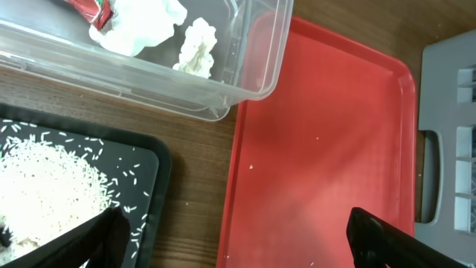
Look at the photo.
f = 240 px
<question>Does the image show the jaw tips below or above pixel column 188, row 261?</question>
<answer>above</answer>
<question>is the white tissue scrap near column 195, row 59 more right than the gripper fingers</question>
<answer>no</answer>
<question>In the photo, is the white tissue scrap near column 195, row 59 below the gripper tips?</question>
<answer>no</answer>
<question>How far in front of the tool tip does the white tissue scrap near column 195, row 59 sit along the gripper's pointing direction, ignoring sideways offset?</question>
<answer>195 millimetres</answer>
